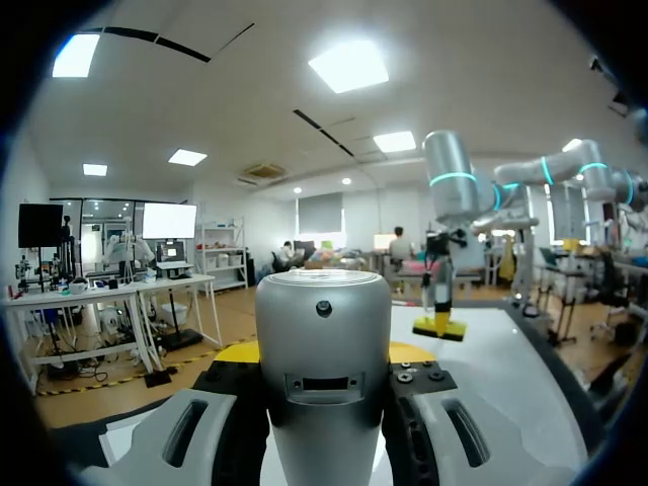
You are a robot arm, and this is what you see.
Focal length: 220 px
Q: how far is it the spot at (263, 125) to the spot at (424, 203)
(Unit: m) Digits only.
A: 3.961
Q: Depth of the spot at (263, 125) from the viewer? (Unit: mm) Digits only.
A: 2452
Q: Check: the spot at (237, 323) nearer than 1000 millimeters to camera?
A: no
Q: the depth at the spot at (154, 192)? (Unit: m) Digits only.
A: 4.017
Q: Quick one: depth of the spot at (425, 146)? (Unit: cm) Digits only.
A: 38.0
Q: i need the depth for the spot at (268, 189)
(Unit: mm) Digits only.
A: 5233
